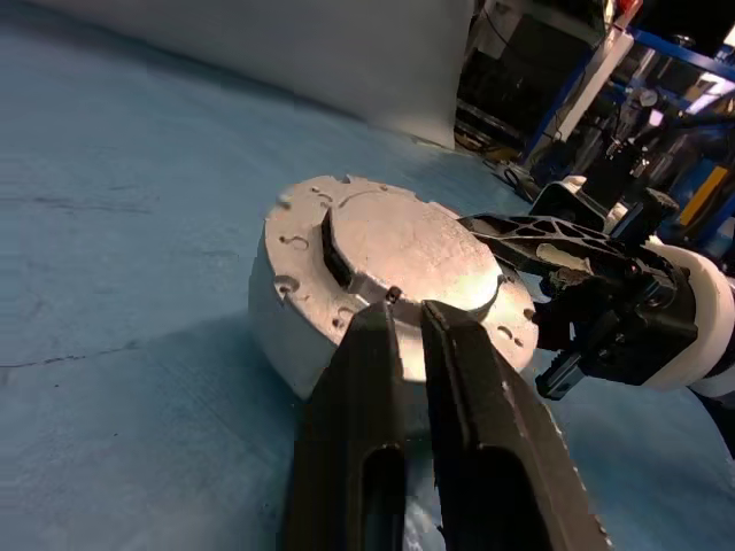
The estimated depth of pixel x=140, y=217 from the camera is 21 cm.
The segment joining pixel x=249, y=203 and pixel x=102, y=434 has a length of 19 cm.
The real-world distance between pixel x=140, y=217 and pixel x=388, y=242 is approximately 14 cm.
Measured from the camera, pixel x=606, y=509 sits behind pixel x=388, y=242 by 6 cm.
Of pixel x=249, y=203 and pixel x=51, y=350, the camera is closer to pixel x=51, y=350.
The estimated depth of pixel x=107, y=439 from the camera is 12 cm.
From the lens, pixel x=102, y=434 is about 12 cm away.
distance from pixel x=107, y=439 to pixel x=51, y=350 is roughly 4 cm
